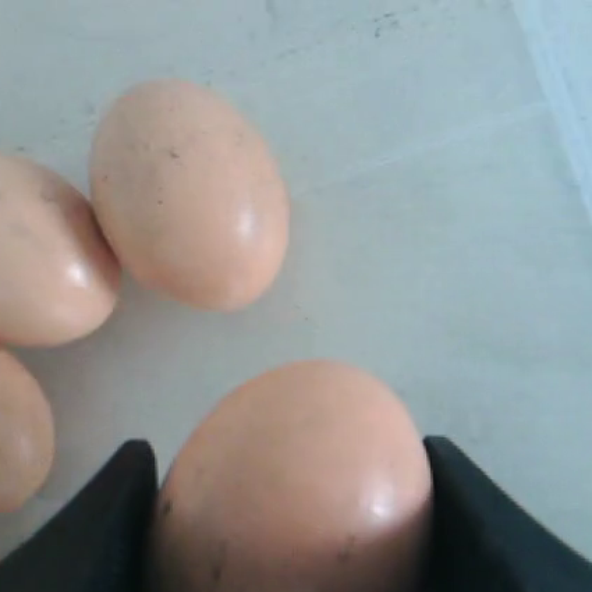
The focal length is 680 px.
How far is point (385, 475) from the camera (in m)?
0.089
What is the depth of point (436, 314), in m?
0.180
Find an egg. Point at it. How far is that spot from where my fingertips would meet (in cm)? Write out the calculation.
Where the fingertips would meet: at (286, 487), depth ≈ 12.0 cm
Egg: at (187, 188), depth ≈ 14.3 cm
Ahead = object depth − fingertip depth = 14.3 − 12.0 = 2.3 cm
Right of the fingertips ≈ -2.1 cm
Down from the fingertips ≈ -5.6 cm
Total distance = √(ahead² + right² + down²) = √(2.3² + (-2.1)² + (-5.6)²) = 6.4 cm
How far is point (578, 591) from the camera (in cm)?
7.5
